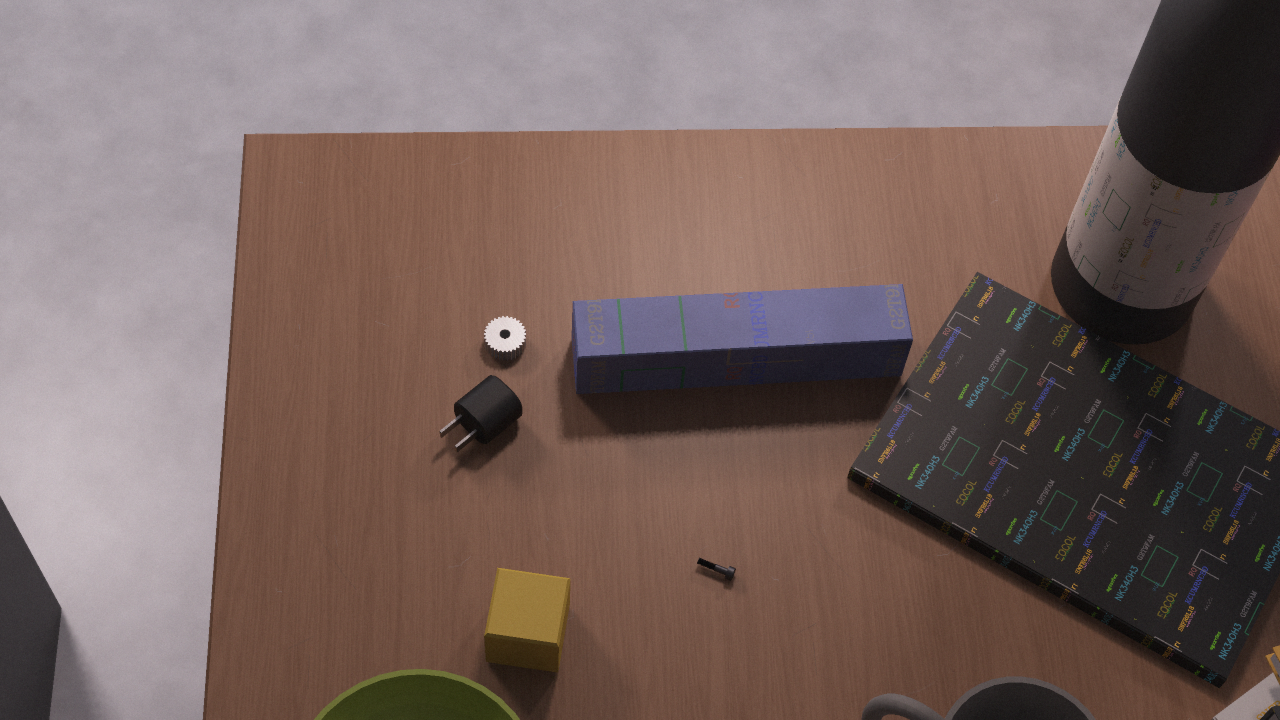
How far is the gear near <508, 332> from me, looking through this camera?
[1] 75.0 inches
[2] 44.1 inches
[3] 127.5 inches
[2]
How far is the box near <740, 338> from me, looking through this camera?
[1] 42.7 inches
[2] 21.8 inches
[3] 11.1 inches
[1]
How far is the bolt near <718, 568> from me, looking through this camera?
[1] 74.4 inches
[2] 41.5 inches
[2]
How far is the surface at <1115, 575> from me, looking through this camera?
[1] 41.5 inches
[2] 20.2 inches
[1]
